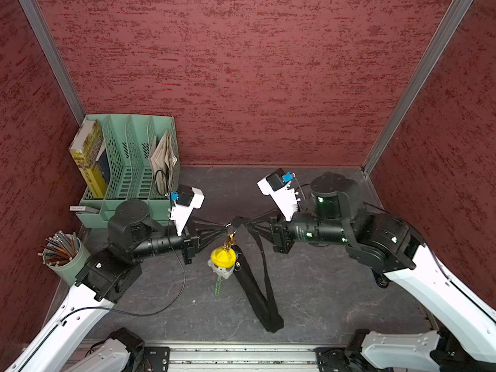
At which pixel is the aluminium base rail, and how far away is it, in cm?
(121, 362), 61.7 cm
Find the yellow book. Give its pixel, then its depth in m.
(85, 146), 0.934 m
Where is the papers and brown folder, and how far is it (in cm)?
(163, 159), 94.1 cm
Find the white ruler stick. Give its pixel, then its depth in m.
(75, 208), 0.867 m
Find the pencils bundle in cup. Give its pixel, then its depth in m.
(59, 248), 0.827 m
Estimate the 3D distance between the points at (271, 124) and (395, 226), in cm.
75.4
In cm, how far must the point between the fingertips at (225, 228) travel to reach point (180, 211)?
11.9
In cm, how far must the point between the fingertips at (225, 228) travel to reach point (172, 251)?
12.1
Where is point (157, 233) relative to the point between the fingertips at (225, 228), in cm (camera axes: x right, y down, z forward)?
-13.1, 0.1, -6.0
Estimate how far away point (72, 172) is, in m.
1.009
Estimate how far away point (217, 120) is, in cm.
108.2
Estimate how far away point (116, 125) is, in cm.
105.3
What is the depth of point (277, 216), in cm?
51.2
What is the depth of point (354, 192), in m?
0.411
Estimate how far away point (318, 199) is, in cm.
43.4
